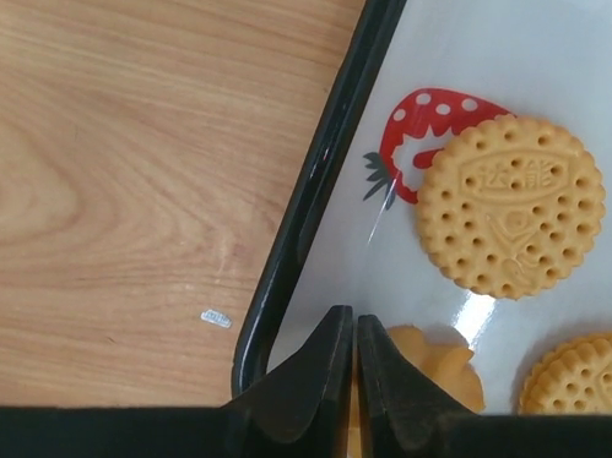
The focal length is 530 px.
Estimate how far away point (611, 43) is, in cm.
13.7
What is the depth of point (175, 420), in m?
0.033
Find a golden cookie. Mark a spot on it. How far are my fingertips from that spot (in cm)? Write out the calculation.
Where the fingertips would meet: at (350, 324), depth ≈ 14.9 cm
Golden cookie: at (510, 210), depth ≈ 14.1 cm
Ahead = object depth − fingertip depth = 14.1 − 14.9 = -0.8 cm
Right of the fingertips ≈ 4.3 cm
Down from the fingertips ≈ -3.1 cm
Distance = √(ahead² + right² + down²) = √((-0.8)² + 4.3² + (-3.1)²) = 5.4 cm
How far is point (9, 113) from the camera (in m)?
0.140
